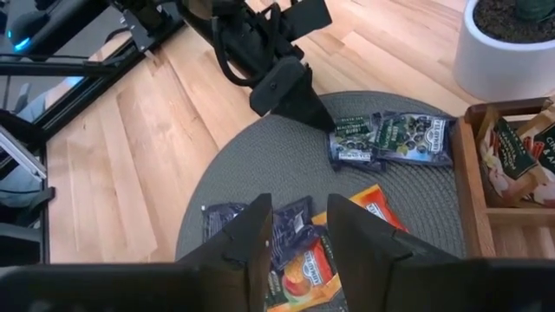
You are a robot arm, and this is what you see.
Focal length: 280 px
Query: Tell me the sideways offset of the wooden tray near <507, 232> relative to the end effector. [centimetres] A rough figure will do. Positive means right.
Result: 18
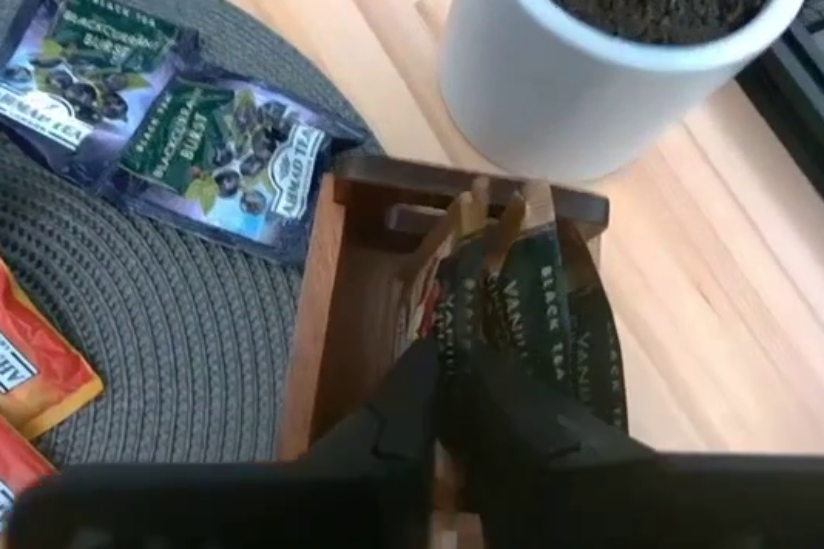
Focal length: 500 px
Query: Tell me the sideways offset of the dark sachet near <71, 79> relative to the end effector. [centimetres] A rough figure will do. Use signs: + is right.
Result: -13
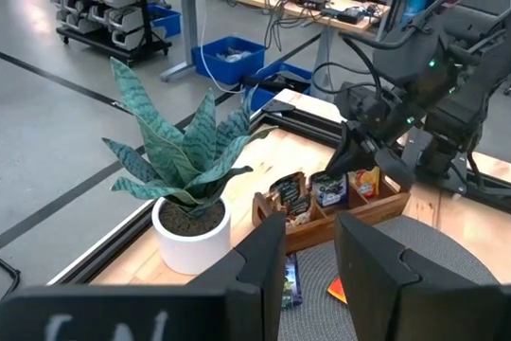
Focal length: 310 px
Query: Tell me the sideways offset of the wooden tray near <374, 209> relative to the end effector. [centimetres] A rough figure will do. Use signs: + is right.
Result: 13
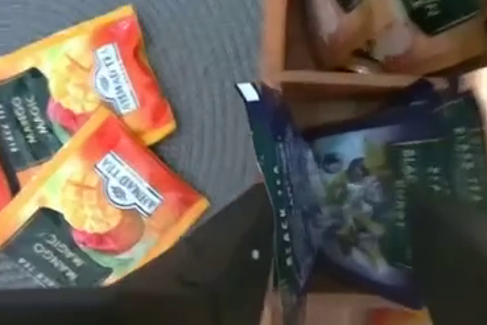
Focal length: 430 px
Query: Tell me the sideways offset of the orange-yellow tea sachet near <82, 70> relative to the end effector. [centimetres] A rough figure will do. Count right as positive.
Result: -11
